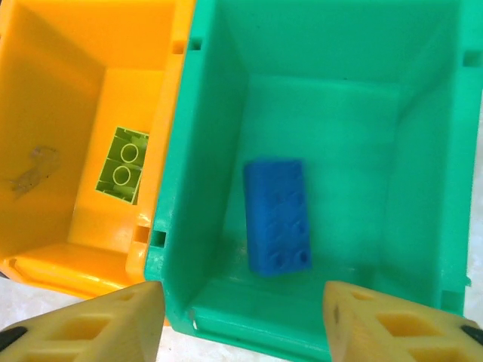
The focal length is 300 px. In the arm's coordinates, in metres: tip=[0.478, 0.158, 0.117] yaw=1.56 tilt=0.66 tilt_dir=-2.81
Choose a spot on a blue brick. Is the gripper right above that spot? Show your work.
Blue brick: at (278, 215)
Going straight down, the gripper lands at: (275, 270)
Error right in the image ≈ 0.003 m
Error up in the image ≈ 0.030 m
Image right, in the arm's axes = (cos(yaw), sin(yaw)) = (cos(1.56), sin(1.56)) = (0.011, 1.000)
Image up, in the arm's axes = (-sin(yaw), cos(yaw)) = (-1.000, 0.011)
Move = error right * image right + error up * image up = 0.003 * (0.011, 1.000) + 0.030 * (-1.000, 0.011) = (-0.030, 0.003) m
Goal = tip + move = (0.478, 0.158) + (-0.030, 0.003) = (0.448, 0.161) m
Length of the move = sqrt((-0.030)^2 + 0.003^2) = 0.030 m
Lined up (within 0.02 m)? 0.030 >= 0.02, so no
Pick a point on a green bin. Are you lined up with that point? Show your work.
Green bin: at (423, 151)
Going straight down, the gripper lands at: (275, 270)
Error right in the image ≈ 0.070 m
Error up in the image ≈ 0.056 m
Image right, in the arm's axes = (cos(yaw), sin(yaw)) = (cos(1.56), sin(1.56)) = (0.011, 1.000)
Image up, in the arm's axes = (-sin(yaw), cos(yaw)) = (-1.000, 0.011)
Move = error right * image right + error up * image up = 0.070 * (0.011, 1.000) + 0.056 * (-1.000, 0.011) = (-0.055, 0.071) m
Goal = tip + move = (0.478, 0.158) + (-0.055, 0.071) = (0.423, 0.229) m
Length of the move = sqrt((-0.055)^2 + 0.071^2) = 0.090 m
Lined up (within 0.02 m)? 0.090 >= 0.02, so no
